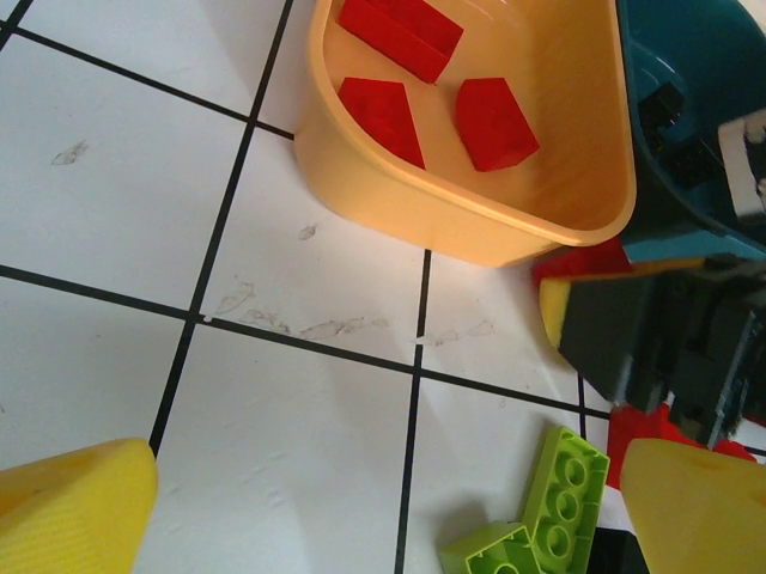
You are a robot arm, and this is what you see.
- hand lined up w/ the red cube seen at (498, 138) to within 30 millimeters? Yes or no?
= no
- how much further forward from the jaw tips to the red cube seen at (498, 138)
[millimetres] Roughly is fine. Leave out the unit.
= 201
- The green brick seen at (559, 519) — how far ahead of the fingertips along the approach axis? [millimetres] Roughly is fine. Leave out the unit.
= 74
- In the gripper's own coordinates, how far up or down is the orange tub seen at (557, 53) from its approach axis? [millimetres] Roughly is fine.
= up by 74
